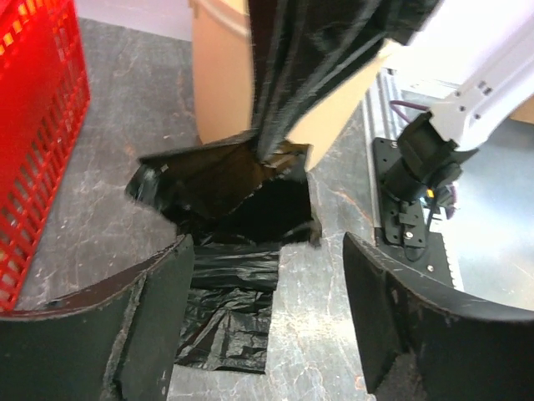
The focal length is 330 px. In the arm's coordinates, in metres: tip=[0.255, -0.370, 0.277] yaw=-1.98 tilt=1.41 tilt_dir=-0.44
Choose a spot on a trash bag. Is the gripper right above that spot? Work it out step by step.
Trash bag: at (242, 208)
Where the gripper would land: (233, 336)
Offset right in the image ≈ -0.012 m (measured parallel to the ground, though from here the point appears right of the landing spot)
Offset up in the image ≈ 0.021 m
Image right, in the arm's axes = (cos(yaw), sin(yaw)) = (cos(-1.98), sin(-1.98)) = (-0.398, -0.917)
Image up, in the arm's axes = (-sin(yaw), cos(yaw)) = (0.917, -0.398)
Move = offset right · image right + offset up · image up = -0.012 · (-0.398, -0.917) + 0.021 · (0.917, -0.398) = (0.024, 0.003) m
Goal = tip + move = (0.255, -0.370) + (0.024, 0.003) = (0.279, -0.367) m
Length of the move = √(0.024² + 0.003²) = 0.024 m
Lined up (within 0.02 m)? 0.024 ≥ 0.02, so no
